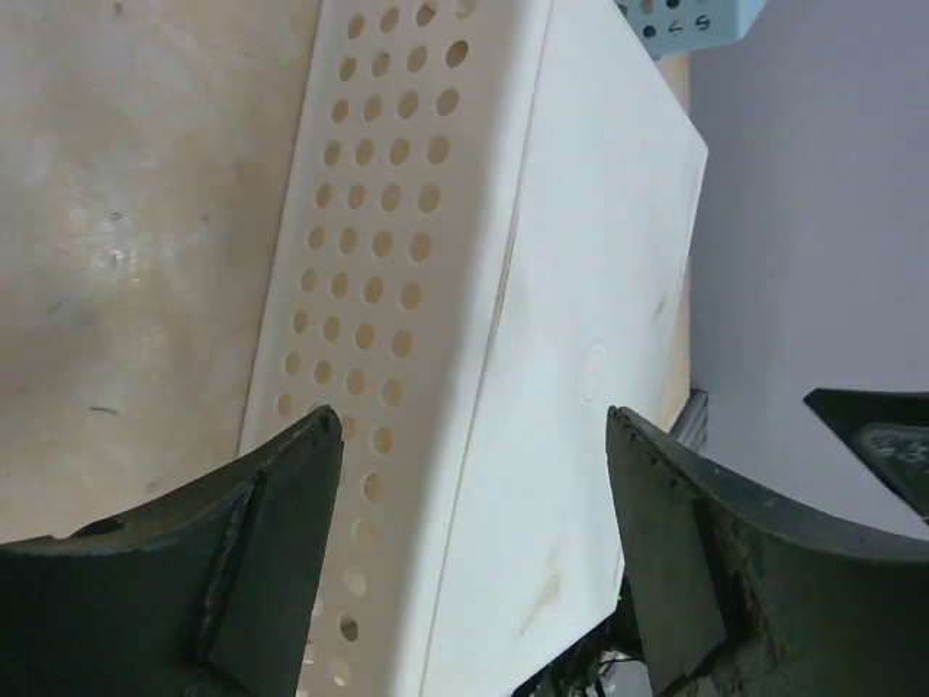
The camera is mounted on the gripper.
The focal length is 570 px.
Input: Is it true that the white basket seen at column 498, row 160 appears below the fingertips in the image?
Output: no
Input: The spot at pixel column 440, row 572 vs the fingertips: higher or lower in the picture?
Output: lower
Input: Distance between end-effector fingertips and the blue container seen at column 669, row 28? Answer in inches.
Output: 12.2 in
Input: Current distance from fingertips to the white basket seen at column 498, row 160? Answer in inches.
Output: 2.8 in
